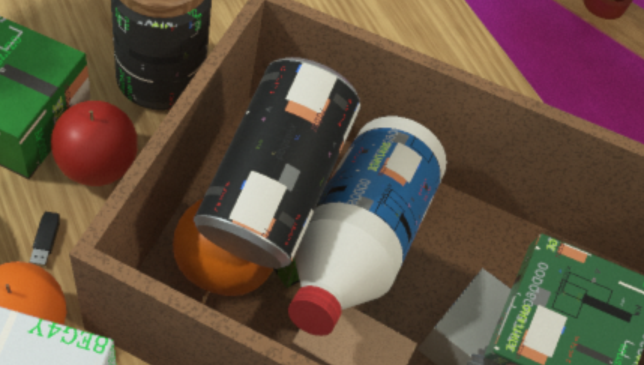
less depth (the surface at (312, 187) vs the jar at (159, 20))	The surface at (312, 187)
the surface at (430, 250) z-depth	64.1 cm
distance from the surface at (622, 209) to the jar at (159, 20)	36.6 cm
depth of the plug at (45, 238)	58.0 cm
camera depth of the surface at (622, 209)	62.0 cm
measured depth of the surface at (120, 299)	47.8 cm
